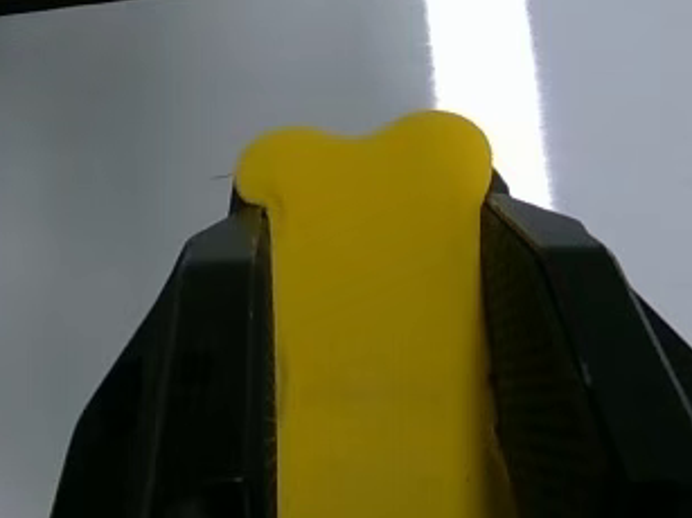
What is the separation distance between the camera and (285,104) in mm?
123

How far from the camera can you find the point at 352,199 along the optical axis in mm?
97

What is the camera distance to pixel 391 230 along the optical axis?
0.316 ft

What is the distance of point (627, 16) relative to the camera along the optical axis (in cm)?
12.5

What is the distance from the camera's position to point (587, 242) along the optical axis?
0.084m

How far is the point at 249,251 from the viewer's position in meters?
0.084

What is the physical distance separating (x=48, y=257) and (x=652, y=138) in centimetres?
8.3

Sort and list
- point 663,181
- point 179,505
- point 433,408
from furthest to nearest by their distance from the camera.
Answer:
point 663,181 → point 433,408 → point 179,505

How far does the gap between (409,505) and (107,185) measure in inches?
2.36

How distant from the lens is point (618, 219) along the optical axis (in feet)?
0.393

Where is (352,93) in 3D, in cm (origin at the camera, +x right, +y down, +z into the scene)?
(0.1, -2.3, 12.3)

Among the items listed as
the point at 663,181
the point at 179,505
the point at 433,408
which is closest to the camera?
the point at 179,505

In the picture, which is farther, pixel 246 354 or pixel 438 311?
pixel 438 311

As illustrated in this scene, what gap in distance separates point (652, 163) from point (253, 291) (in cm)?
6.7

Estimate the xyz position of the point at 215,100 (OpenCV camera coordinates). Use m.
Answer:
(-0.018, -0.022, 0.123)

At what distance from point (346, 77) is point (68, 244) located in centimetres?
4.5

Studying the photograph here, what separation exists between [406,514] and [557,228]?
3.1cm

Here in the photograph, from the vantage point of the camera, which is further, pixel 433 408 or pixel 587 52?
pixel 587 52

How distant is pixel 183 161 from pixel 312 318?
3.8cm

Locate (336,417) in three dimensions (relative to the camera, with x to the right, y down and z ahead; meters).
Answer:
(-0.001, 0.016, 0.092)

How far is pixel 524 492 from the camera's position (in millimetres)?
82

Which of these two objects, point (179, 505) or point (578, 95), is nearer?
point (179, 505)

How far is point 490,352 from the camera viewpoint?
9.3cm
